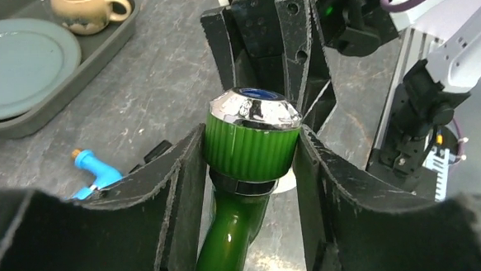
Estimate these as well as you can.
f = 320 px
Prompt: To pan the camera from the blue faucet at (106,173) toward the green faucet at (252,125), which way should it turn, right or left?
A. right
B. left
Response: A. right

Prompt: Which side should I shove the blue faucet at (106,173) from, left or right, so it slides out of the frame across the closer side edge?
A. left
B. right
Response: B. right

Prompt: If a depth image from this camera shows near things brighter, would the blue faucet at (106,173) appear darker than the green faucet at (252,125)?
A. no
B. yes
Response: B. yes

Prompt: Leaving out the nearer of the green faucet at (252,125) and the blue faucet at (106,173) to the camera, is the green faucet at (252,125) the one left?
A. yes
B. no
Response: B. no

